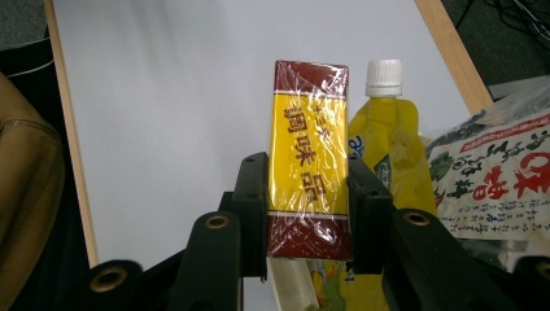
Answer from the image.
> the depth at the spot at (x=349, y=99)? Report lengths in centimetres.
Along the camera's viewing axis, the spot at (x=349, y=99) is 38.3 cm out.
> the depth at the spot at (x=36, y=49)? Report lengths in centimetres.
Along the camera's viewing axis, the spot at (x=36, y=49) is 38.3 cm out.
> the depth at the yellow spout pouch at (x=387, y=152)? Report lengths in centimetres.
Along the camera's viewing axis, the yellow spout pouch at (x=387, y=152) is 16.8 cm out.
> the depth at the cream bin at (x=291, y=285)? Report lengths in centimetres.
Along the camera's viewing axis, the cream bin at (x=291, y=285) is 28.5 cm out.
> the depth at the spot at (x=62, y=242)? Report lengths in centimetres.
Along the camera's viewing axis, the spot at (x=62, y=242) is 34.7 cm out.
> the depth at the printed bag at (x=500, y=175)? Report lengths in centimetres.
Along the camera's viewing axis, the printed bag at (x=500, y=175) is 18.8 cm out.
